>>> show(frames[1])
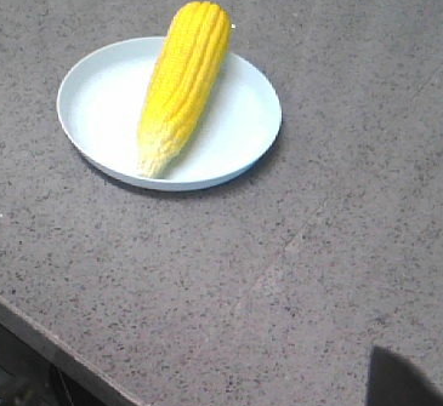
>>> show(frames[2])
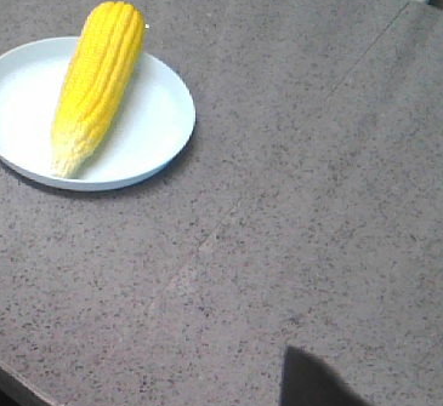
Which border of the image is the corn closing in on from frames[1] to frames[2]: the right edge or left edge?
Left edge
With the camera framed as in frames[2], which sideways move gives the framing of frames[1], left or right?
Left
